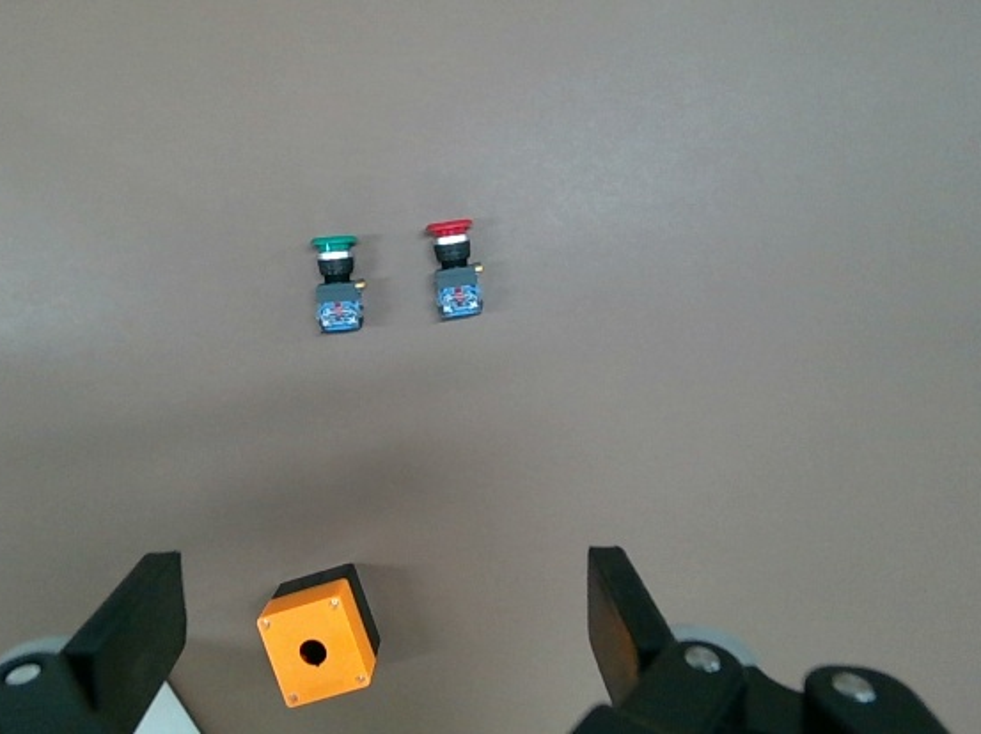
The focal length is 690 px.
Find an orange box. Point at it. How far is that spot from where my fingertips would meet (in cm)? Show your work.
Where the fingertips would meet: pixel (386, 561), depth ≈ 16.4 cm
Orange box: pixel (314, 626), depth ≈ 54.3 cm
Forward = object depth - fingertip depth = 54.3 - 16.4 = 37.9 cm
Right of the fingertips ≈ -8.2 cm
Down from the fingertips ≈ 19.1 cm
Total distance = √(forward² + right² + down²) = √(37.9² + (-8.2)² + 19.1²) = 43.2 cm
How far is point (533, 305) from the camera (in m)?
0.58
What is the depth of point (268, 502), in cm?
60.4
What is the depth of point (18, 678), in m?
0.10
